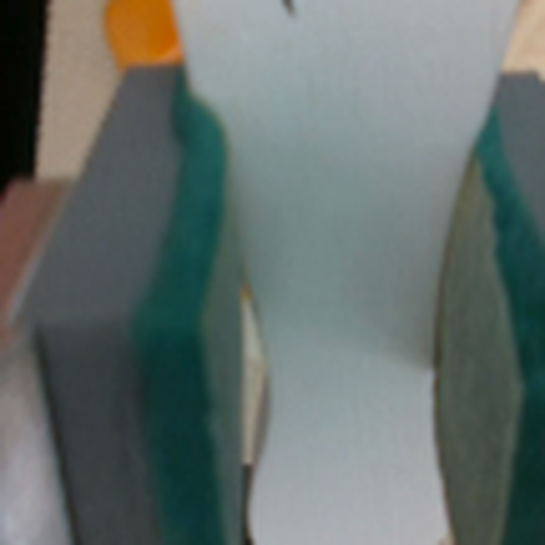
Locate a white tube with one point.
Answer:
(350, 88)

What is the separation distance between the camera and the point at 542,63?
30.6 centimetres

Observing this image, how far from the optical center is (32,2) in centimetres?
27.3

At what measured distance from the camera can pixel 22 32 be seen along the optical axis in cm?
27.7

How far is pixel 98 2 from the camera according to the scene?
27.5 cm

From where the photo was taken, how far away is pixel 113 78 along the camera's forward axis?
284mm

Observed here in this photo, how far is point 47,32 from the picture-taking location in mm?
278
